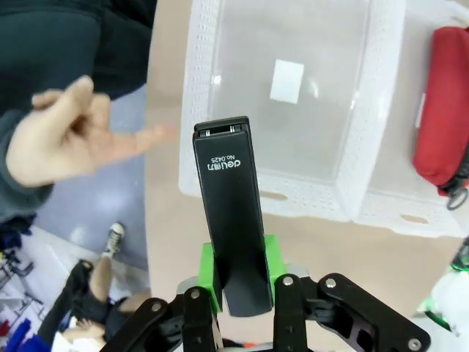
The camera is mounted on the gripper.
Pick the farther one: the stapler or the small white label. small white label
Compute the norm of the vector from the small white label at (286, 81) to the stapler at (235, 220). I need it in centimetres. 24.1
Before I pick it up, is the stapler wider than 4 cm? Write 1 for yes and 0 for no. 0
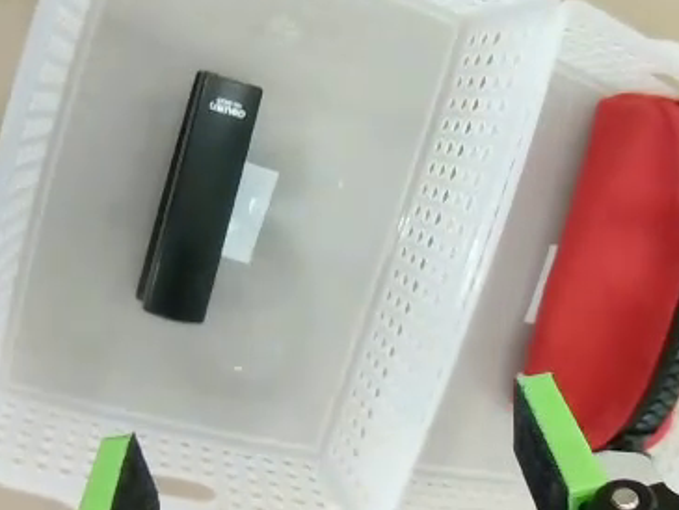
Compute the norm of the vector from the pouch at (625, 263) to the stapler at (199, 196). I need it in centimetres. 22.3
